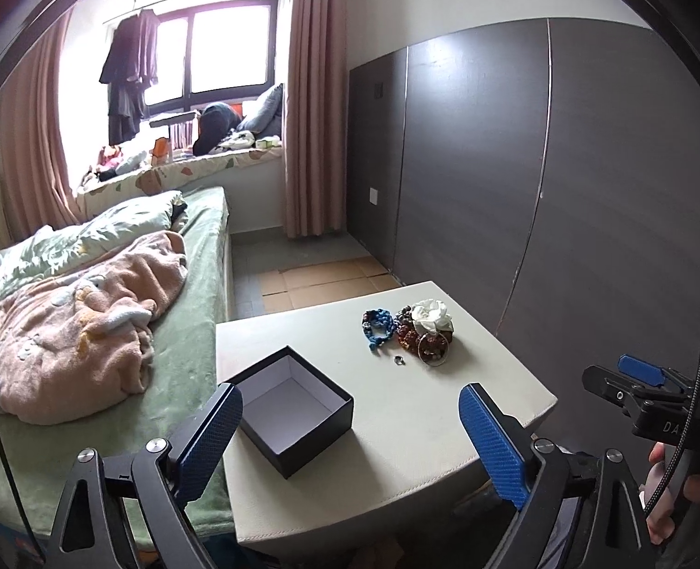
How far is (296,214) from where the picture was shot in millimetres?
1766

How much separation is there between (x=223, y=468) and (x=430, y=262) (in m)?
1.087

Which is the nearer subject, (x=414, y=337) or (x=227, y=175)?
(x=414, y=337)

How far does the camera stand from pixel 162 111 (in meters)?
1.856

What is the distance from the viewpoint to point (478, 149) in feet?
2.582

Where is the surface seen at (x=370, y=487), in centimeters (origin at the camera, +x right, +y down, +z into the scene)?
(2.1, 20.4, 23.4)

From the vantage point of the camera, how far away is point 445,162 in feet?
3.135

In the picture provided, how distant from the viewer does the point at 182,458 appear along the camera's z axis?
0.197ft

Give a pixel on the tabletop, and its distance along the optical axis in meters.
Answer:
(393, 428), 0.301 meters

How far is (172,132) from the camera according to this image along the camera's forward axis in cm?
186.2

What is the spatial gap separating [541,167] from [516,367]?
1.806 ft

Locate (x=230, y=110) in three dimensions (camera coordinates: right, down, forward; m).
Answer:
(-0.920, -1.377, 1.776)

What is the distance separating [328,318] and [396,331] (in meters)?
0.120

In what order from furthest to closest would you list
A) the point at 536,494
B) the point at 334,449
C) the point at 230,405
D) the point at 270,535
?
the point at 334,449, the point at 270,535, the point at 230,405, the point at 536,494

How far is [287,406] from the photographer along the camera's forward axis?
1.062ft

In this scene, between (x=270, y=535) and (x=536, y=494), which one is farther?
(x=270, y=535)

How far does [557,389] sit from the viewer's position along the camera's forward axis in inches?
24.00

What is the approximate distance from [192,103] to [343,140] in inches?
63.11

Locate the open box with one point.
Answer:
(296, 412)
